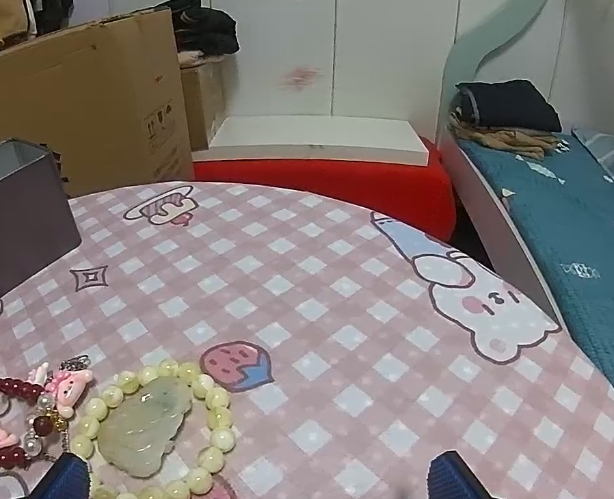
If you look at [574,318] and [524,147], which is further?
[524,147]

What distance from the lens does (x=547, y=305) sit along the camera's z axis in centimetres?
69.4

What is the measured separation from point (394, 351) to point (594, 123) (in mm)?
1700

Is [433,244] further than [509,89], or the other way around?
[509,89]

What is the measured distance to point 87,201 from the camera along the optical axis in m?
0.296

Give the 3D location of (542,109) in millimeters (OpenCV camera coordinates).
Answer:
(725, -468, 1117)

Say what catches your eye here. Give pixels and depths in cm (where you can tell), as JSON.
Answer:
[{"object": "yellow bracelet", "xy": [221, 440]}, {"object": "pink checked cloth", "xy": [328, 359], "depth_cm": 17.7}, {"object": "cardboard box", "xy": [75, 100], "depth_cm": 68.3}, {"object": "red bracelet", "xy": [0, 428]}]

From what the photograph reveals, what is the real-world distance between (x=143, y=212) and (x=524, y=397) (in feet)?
0.834

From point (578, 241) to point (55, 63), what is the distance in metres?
1.109

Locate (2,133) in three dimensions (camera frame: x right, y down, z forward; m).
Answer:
(-0.627, -0.287, 0.711)

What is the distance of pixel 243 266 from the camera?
228mm

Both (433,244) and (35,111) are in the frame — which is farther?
(35,111)

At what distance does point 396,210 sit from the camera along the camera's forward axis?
4.083 feet

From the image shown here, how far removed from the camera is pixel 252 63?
1.335 metres

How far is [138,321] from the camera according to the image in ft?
0.632

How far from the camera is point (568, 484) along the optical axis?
125 mm

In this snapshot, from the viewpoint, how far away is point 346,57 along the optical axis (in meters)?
1.321

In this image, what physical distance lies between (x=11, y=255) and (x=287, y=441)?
0.195 m
